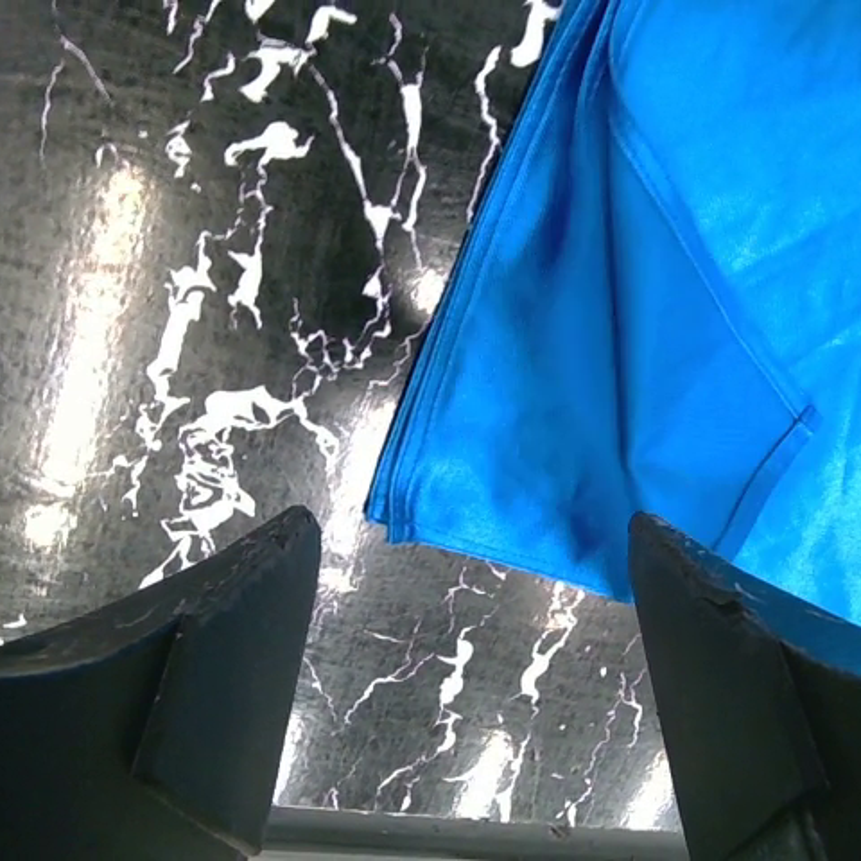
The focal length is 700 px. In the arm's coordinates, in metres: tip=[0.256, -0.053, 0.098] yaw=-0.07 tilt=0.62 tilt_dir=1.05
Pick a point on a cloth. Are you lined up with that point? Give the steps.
Cloth: pixel (748, 309)
Going straight down, the gripper lands at: (404, 417)
Error right in the image ≈ 0.126 m
Error up in the image ≈ 0.031 m
Image right, in the arm's axes = (cos(yaw), sin(yaw)) = (cos(-0.07), sin(-0.07)) = (0.998, -0.070)
Image up, in the arm's axes = (-sin(yaw), cos(yaw)) = (0.070, 0.998)
Move = error right × image right + error up × image up = 0.126 × (0.998, -0.070) + 0.031 × (0.070, 0.998) = (0.128, 0.022) m
Target = tip + move = (0.256, -0.053) + (0.128, 0.022) = (0.384, -0.031) m
Length of the move = √(0.128² + 0.022²) = 0.130 m
Lined up (within 0.02 m)? 0.130 ≥ 0.02, so no
